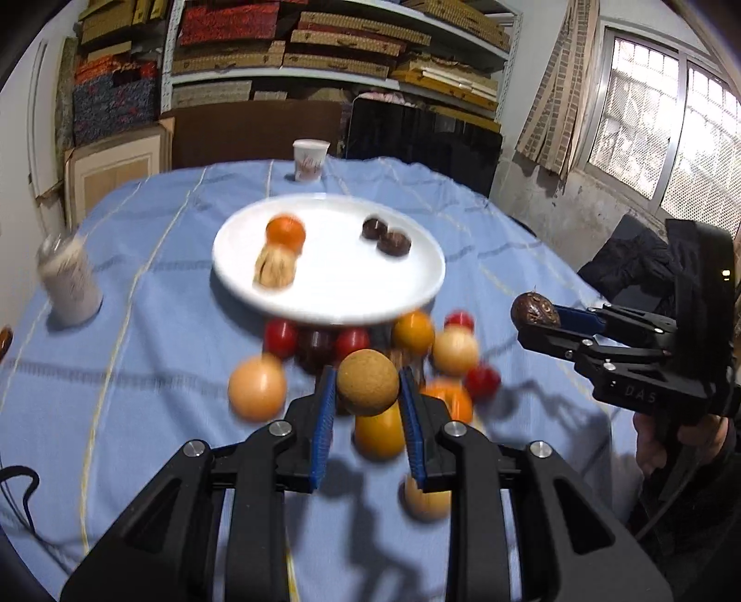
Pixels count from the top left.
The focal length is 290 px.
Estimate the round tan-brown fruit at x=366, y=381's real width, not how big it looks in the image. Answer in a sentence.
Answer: I'd estimate 2.5 cm.
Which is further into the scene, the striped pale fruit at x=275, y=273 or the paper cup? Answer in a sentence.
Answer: The farther one is the paper cup.
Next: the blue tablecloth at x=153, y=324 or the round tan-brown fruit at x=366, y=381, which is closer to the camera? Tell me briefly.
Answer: The round tan-brown fruit, I think.
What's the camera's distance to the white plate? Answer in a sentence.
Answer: I'd say 26.9 cm.
